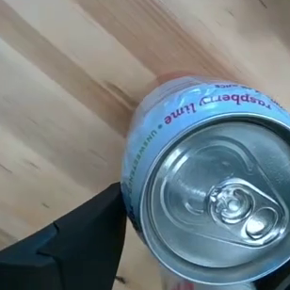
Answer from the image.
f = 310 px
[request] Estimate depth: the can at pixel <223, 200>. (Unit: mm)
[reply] 89 mm
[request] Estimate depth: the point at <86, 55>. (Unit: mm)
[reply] 191 mm
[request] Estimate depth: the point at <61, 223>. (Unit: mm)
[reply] 78 mm
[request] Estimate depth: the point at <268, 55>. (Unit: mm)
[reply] 190 mm
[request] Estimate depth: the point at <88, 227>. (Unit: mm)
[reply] 75 mm
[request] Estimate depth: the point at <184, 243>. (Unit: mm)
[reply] 93 mm
